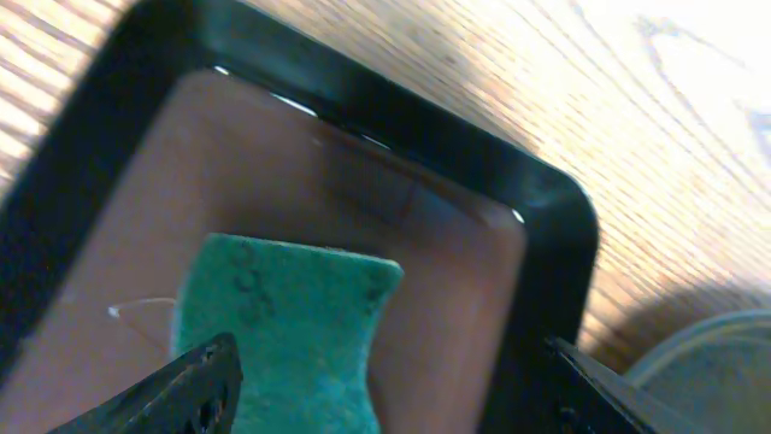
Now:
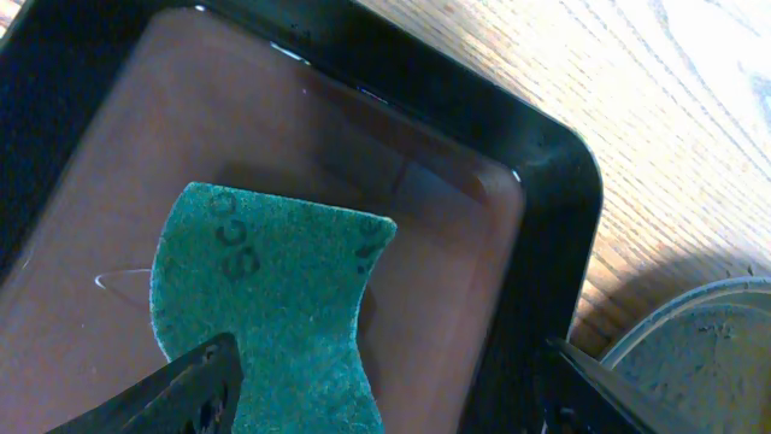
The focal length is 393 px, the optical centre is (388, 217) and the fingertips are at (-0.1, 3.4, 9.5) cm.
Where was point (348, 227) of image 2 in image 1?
[357, 272]
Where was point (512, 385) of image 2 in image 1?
[517, 406]
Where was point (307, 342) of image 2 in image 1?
[318, 384]
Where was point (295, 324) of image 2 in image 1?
[307, 367]
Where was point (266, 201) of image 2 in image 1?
[281, 251]
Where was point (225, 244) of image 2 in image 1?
[243, 291]
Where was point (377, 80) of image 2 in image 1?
[380, 129]
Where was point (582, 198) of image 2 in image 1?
[580, 238]
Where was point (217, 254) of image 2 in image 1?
[235, 301]
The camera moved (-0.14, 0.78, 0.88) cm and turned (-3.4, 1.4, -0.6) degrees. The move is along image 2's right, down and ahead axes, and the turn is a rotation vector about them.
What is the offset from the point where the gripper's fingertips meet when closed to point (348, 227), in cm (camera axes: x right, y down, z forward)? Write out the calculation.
Match in image 1: (357, 272)
Lens distortion: small
Corrected for the turn = (357, 272) rotated by (3.4, -1.4, 0.6) degrees = (347, 248)
Shift in y = 248 - 227 = 21 px
Pixels from centre = 248 - 217 = 31 px
Depth = (focal length * move down - pixels from centre * move ahead) / shift = (393 * 0.78 - 31 * 0.88) / 21 = (306.54 - 27.28) / 21 = 279.26 / 21 = 13.3 cm
Right of the camera = (x - centre x) * depth / focal length = (348 - 388) * 13.3 / 393 = -1.4 cm
Down from the camera = (y - centre y) * depth / focal length = (227 - 217) * 13.3 / 393 = 0.3 cm
From the fingertips = (right, down, depth) - fingertips = (-1.4, 0.3, 13.3) - (-0.1, 3.4, 9.5) = (-1.3, -3.1, 3.8) cm
Between the fingers? no
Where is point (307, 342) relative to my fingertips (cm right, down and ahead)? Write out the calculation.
Match in image 1: (318, 384)
Lens distortion: small
Corrected for the turn = (318, 384) rotated by (3.4, -1.4, 0.6) degrees = (308, 357)
Shift in y = 357 - 342 = 15 px
Pixels from centre = 357 - 217 = 140 px
Depth = (focal length * move down - pixels from centre * move ahead) / shift = (393 * 0.78 - 140 * 0.88) / 15 = (306.54 - 123.2) / 15 = 183.34 / 15 = 12.2 cm
Right of the camera = (x - centre x) * depth / focal length = (307 - 388) * 12.2 / 393 = -2.5 cm
Down from the camera = (y - centre y) * depth / focal length = (342 - 217) * 12.2 / 393 = 3.9 cm
From the fingertips = (right, down, depth) - fingertips = (-2.5, 3.9, 12.2) - (-0.1, 3.4, 9.5) = (-2.4, 0.5, 2.7) cm
Between the fingers? no
